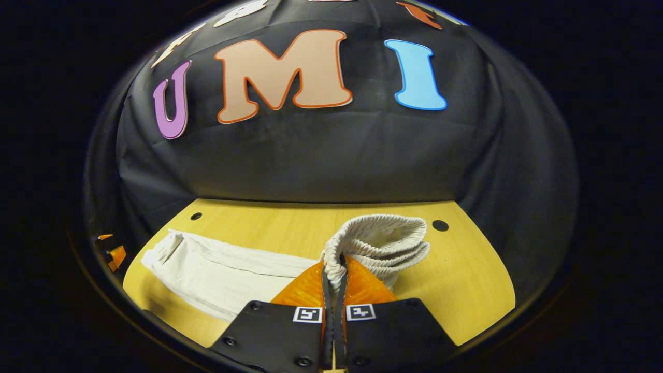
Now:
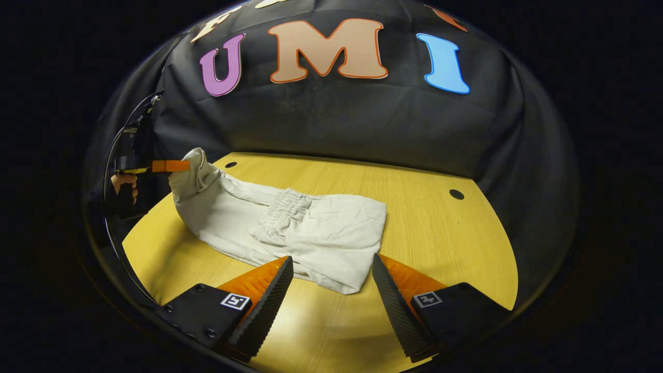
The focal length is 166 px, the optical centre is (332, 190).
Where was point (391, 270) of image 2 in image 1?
moved
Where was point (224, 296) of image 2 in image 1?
on the gripper
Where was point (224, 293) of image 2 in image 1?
on the gripper
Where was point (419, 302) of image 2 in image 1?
on the gripper
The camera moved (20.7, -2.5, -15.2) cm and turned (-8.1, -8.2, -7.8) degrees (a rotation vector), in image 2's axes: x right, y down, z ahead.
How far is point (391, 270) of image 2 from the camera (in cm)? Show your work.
In image 1: it moved, so can't triangulate
Depth by eye ≈ 11.2 cm
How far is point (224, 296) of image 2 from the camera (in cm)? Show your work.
In image 1: it moves with the camera, so can't triangulate
Depth by eye ≈ 6.0 cm
